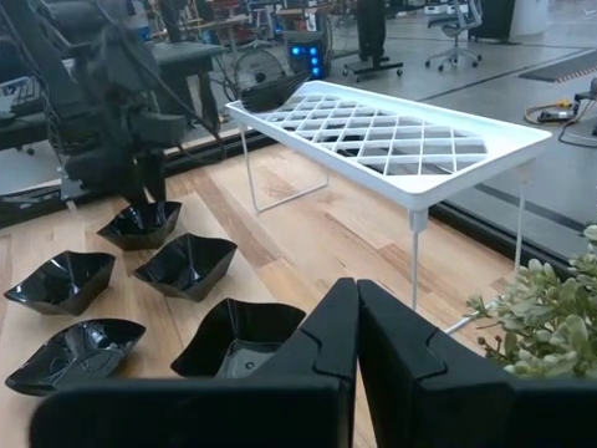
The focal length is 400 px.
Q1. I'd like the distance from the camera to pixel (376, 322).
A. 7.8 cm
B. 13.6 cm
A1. A

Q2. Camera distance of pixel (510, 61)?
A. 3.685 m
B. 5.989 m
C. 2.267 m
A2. A

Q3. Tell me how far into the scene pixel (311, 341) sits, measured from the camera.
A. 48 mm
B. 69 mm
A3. B

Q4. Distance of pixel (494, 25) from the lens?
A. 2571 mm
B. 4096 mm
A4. B

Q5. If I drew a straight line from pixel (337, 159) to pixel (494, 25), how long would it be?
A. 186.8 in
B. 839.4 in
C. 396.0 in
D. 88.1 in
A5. A

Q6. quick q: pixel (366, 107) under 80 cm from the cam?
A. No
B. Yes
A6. B

